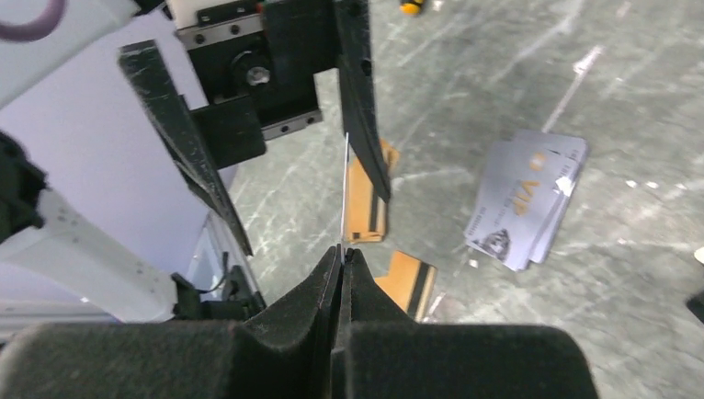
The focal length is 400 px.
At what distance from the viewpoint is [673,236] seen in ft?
0.707

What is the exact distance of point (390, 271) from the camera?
38.3 cm

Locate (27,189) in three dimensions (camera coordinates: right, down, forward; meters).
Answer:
(-0.287, -0.008, 0.355)

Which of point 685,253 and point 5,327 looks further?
point 5,327

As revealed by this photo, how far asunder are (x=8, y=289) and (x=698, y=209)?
0.914 m

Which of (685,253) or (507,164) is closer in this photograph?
(685,253)

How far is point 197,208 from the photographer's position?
79.9 centimetres

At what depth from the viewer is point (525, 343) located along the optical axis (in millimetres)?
32

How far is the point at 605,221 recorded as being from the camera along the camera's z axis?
244mm

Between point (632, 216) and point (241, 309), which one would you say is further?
point (241, 309)

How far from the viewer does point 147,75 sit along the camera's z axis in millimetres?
204

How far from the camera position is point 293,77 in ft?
0.833

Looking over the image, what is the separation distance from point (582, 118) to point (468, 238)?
0.119 metres

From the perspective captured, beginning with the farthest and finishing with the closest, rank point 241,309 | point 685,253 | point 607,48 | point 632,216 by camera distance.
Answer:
point 241,309, point 607,48, point 632,216, point 685,253

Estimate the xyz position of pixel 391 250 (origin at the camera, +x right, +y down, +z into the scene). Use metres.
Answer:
(0.038, 0.050, 0.389)

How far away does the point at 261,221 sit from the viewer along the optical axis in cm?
62.5

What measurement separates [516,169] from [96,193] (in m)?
0.685

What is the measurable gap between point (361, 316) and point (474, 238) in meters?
0.250

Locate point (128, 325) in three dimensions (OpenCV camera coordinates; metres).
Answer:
(-0.019, 0.011, 0.034)

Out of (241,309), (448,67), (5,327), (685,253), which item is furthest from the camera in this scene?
(5,327)

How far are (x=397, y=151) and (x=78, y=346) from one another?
0.385m

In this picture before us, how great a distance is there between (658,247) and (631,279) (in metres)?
0.023

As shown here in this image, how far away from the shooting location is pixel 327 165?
0.504 meters
